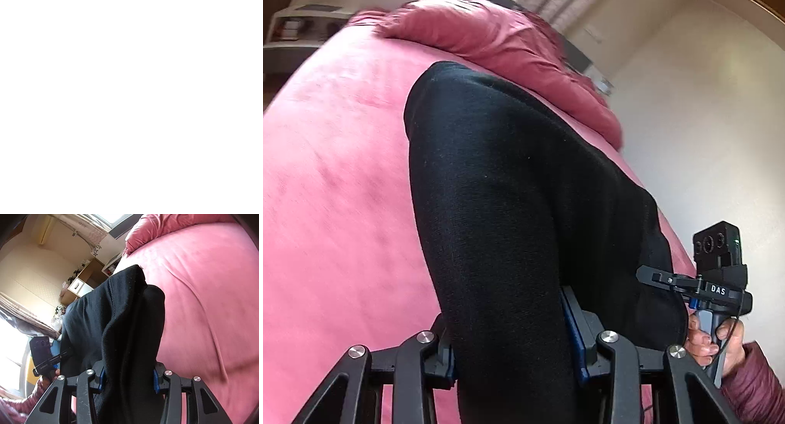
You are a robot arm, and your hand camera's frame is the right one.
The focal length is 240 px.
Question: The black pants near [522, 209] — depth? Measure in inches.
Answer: 3.8 inches

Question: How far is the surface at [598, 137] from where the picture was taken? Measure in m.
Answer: 1.292 metres

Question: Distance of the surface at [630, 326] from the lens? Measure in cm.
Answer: 17.2 centimetres

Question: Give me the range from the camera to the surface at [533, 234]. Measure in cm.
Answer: 9.7 centimetres

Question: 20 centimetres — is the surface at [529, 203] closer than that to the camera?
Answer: yes

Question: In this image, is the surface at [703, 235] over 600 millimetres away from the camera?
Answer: no

